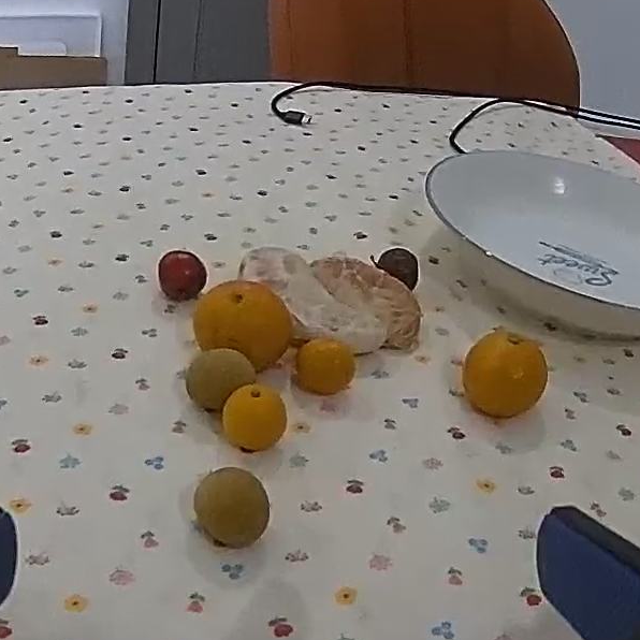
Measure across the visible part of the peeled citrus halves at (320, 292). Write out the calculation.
Actual size: about 9.2 cm
Endpoints: (241, 264), (419, 327)
Size in the image = sqrt((419 - 241)^2 + (327 - 264)^2) = 189 px
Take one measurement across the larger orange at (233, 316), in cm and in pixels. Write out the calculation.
Actual size: about 4.3 cm
Endpoints: (198, 302), (291, 339)
Size in the image = sqrt((291 - 198)^2 + (339 - 302)^2) = 100 px
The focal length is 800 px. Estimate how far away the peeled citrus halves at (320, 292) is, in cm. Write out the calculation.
Distance = focal length * actual size / size in the image = 800 * 9.2 / 189 = 38.9 cm
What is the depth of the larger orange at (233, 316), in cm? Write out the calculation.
Distance = focal length * actual size / size in the image = 800 * 4.3 / 100 = 34.4 cm
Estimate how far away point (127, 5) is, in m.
1.711
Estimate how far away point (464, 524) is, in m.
0.285
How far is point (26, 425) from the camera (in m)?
0.306
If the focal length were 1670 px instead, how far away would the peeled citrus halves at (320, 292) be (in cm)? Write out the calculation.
Distance = focal length * actual size / size in the image = 1670 * 9.2 / 189 = 81.3 cm
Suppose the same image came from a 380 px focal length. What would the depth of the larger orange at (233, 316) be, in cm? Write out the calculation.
Distance = focal length * actual size / size in the image = 380 * 4.3 / 100 = 16.3 cm
